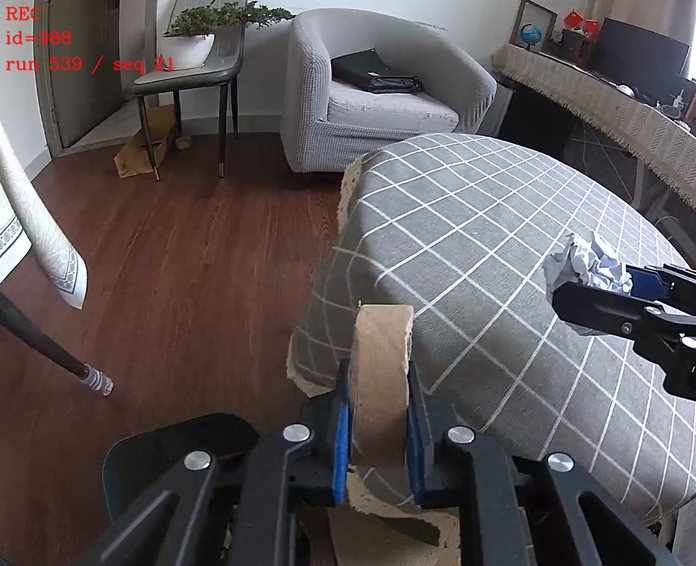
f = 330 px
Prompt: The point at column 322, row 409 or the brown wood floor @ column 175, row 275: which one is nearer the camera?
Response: point at column 322, row 409

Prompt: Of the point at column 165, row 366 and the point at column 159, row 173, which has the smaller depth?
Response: point at column 165, row 366

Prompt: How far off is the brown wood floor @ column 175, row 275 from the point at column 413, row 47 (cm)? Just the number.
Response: 128.3

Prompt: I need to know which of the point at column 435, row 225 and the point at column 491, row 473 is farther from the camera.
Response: point at column 435, row 225

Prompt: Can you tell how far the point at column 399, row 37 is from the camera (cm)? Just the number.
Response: 115.8

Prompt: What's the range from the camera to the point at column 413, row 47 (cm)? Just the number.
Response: 114.7

